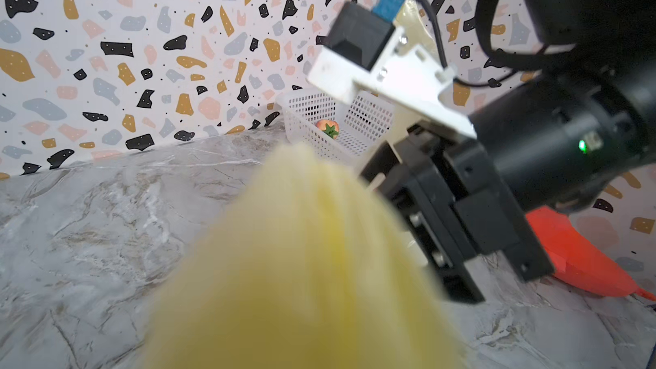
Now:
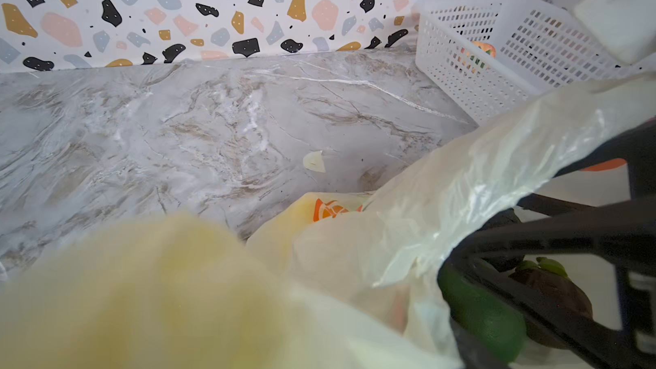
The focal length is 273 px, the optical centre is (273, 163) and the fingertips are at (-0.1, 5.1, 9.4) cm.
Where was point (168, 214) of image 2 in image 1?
[66, 337]
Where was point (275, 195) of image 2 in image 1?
[178, 283]
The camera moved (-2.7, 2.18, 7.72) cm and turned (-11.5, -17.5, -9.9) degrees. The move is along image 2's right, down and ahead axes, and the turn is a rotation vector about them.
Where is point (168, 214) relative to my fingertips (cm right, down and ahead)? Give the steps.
Same point in image 1: (66, 337)
Lens distortion: small, but non-square pixels can throw off triangulation
Estimated depth ≈ 32.5 cm
Right of the camera ≈ -12.6 cm
Down from the camera ≈ 5.7 cm
Offset = (right, down, depth) - fingertips = (-12.6, 5.7, 32.5) - (-0.1, 5.1, 9.4) = (-12.5, 0.6, 23.1) cm
Would closing now pinch that exact spot? no
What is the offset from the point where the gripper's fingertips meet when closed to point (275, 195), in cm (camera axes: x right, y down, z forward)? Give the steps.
Same point in image 1: (178, 283)
Lens distortion: small, but non-square pixels can throw off triangulation
Estimated depth ≈ 34.8 cm
Right of the camera ≈ 0.2 cm
Down from the camera ≈ 3.8 cm
Offset = (right, down, depth) - fingertips = (0.2, 3.8, 34.8) - (-0.1, 5.1, 9.4) = (0.3, -1.3, 25.4) cm
Would closing now pinch that exact spot? no
